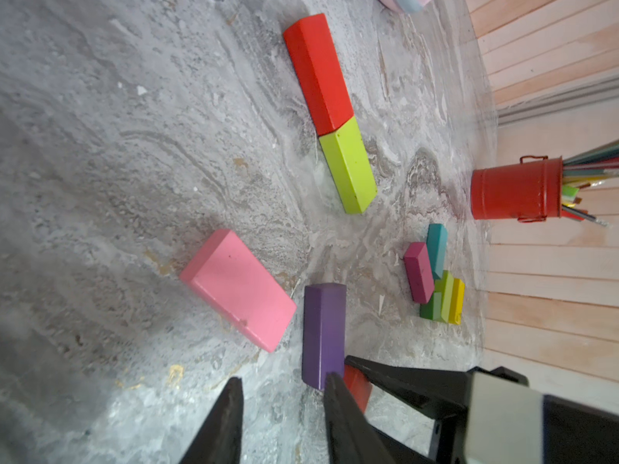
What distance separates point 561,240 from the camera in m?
0.67

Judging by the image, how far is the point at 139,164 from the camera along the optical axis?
9.9cm

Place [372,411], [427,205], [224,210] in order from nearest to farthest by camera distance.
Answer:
[224,210] < [372,411] < [427,205]

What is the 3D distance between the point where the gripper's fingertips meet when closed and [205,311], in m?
0.05

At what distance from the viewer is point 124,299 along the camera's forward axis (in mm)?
94

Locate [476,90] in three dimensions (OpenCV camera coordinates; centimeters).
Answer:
(30.9, -24.8, 52.9)

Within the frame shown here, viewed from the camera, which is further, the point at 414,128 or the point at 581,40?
the point at 581,40

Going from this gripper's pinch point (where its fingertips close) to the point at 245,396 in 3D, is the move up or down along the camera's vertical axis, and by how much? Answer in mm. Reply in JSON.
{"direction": "down", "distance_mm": 31}

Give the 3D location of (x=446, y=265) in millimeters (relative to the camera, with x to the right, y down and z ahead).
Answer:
(196, 46, 400)

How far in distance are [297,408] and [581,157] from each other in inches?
20.51

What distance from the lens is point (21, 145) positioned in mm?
73

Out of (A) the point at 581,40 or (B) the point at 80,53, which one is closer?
(B) the point at 80,53

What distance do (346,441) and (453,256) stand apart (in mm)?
419

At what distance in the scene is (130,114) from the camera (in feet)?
0.32

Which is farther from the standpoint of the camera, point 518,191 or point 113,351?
point 518,191

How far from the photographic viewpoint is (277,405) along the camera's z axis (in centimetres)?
15.4

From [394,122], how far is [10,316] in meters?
0.29

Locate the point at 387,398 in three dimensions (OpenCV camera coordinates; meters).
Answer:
(0.076, 0.155, 0.264)

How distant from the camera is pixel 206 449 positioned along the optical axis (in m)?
0.06

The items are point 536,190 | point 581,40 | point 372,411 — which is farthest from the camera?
point 581,40

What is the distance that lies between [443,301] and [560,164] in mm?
289

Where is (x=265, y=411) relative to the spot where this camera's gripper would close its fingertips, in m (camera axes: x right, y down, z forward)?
(-0.016, 0.045, 0.053)

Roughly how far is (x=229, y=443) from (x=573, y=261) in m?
0.85

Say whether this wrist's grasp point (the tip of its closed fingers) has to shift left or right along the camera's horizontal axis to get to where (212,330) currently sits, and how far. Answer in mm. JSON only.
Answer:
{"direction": "left", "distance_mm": 38}

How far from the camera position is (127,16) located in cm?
9.6

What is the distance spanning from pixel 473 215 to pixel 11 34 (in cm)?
59.7

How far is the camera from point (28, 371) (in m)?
0.07
